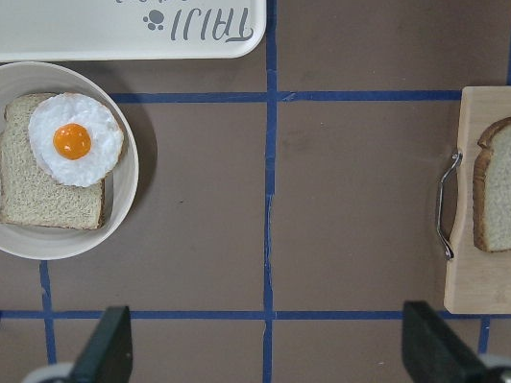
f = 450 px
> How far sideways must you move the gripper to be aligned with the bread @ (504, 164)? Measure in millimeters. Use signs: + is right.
+250
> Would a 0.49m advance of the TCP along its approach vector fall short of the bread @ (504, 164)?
no
